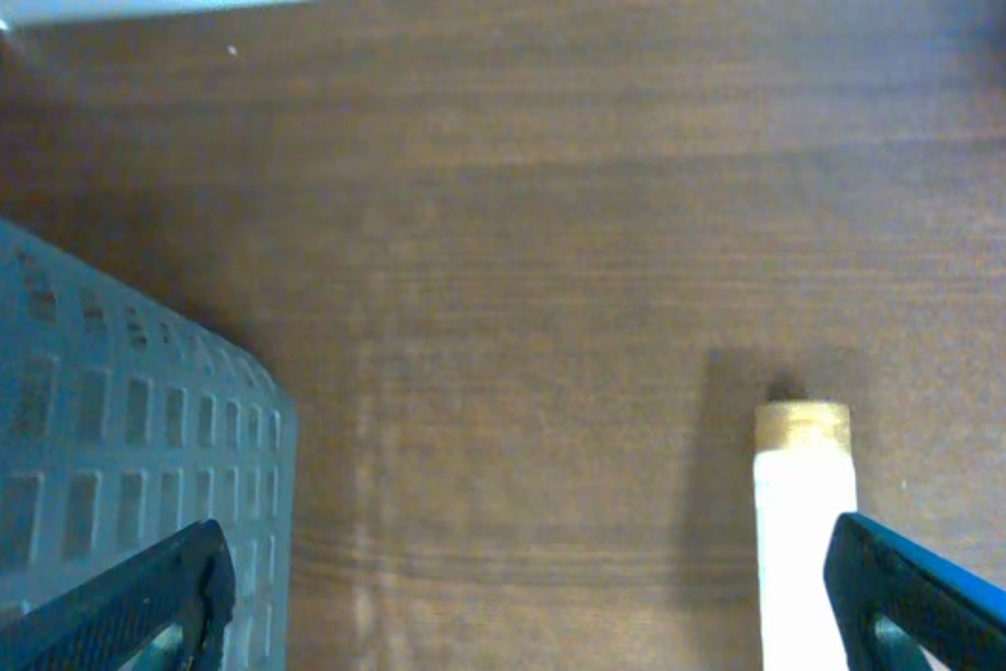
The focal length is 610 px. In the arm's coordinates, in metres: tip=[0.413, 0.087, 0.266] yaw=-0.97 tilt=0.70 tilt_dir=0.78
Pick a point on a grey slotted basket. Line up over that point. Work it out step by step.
Grey slotted basket: at (114, 420)
Spot straight below the gripper: (596, 499)
Offset right in the picture ~ -0.167 m
Offset up in the picture ~ 0.029 m
Picture right, in the arm's axes = (cos(yaw), sin(yaw)) = (cos(-0.97), sin(-0.97)) = (0.565, -0.825)
Picture up, in the arm's axes = (-sin(yaw), cos(yaw)) = (0.825, 0.565)
Move = offset right * picture right + offset up * picture up = -0.167 * (0.565, -0.825) + 0.029 * (0.825, 0.565) = (-0.070, 0.154) m
Goal = tip + move = (0.413, 0.087) + (-0.070, 0.154) = (0.343, 0.241) m
Length of the move = sqrt((-0.070)**2 + 0.154**2) = 0.169 m
Lined up to begin with (within 0.02 m)? 0.169 >= 0.02, so no
